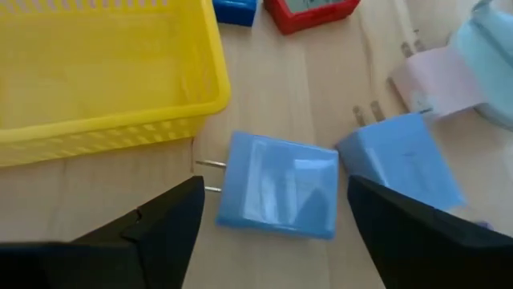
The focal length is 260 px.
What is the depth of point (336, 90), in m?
0.177
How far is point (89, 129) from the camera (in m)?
0.087
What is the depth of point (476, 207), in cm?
16.6
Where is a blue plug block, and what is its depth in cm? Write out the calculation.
Location: (279, 195)
Opposite edges: (224, 177), (336, 194)
Size in pixels = √((336 - 224)² + (194 - 177)²) = 113 px
Physical size ≈ 5.5 cm
Depth = focal length × physical size / size in pixels = 260 × 5.5 / 113 = 12.7 cm
